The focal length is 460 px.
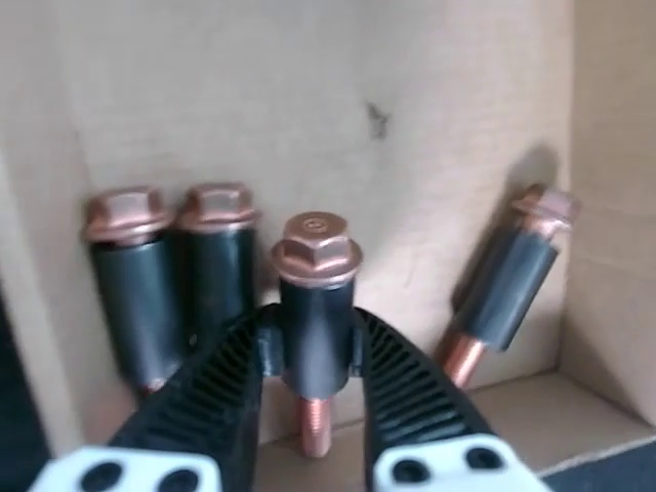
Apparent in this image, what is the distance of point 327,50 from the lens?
13.3cm

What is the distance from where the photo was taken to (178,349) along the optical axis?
0.127 m

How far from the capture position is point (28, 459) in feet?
0.458

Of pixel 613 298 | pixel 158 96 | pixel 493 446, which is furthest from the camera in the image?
pixel 613 298

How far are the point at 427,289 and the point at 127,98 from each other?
108 mm

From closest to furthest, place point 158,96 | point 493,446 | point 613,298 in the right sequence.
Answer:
point 493,446
point 158,96
point 613,298

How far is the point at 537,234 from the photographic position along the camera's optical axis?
5.84 inches

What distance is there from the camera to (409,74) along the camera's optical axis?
141mm

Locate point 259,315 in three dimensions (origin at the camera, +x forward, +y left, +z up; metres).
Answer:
(0.122, 0.021, -0.018)

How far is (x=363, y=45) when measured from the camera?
0.444 ft

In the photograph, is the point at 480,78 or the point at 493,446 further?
the point at 480,78

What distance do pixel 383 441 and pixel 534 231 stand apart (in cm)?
9.4

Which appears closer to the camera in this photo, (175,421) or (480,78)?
(175,421)

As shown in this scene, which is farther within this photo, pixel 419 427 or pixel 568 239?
pixel 568 239

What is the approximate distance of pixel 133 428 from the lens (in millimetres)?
82

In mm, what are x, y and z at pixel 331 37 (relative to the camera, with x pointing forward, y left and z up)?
(132, 2, 60)

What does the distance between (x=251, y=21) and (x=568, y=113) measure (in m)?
0.107

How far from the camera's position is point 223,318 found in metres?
0.126

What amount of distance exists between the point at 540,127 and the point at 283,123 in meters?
0.087

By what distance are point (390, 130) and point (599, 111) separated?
7.1cm

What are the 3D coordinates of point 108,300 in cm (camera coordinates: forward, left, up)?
(11.8, 5.9, -1.4)

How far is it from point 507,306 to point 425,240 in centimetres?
3.4

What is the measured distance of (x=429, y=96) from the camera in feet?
0.472
